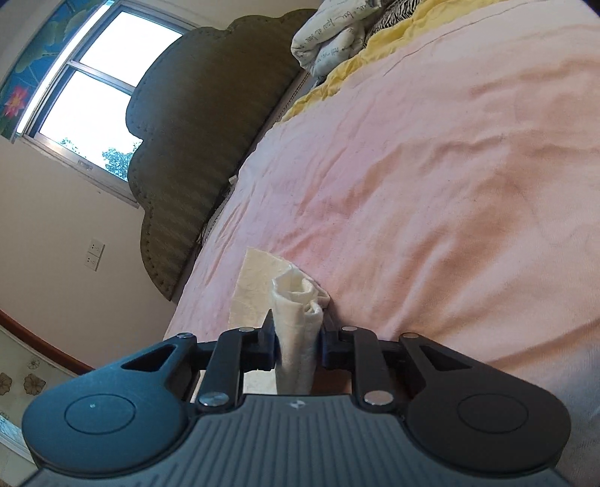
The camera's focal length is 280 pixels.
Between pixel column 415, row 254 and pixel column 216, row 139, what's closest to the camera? pixel column 415, row 254
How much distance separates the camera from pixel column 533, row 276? 2.5 inches
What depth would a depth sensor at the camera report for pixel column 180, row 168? 52.0 inches
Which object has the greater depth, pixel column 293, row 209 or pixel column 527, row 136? pixel column 293, row 209
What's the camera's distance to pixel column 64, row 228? 46.7 inches
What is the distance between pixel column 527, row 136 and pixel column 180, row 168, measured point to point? 58.4 inches
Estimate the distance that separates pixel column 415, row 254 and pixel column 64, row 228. 69.3 inches
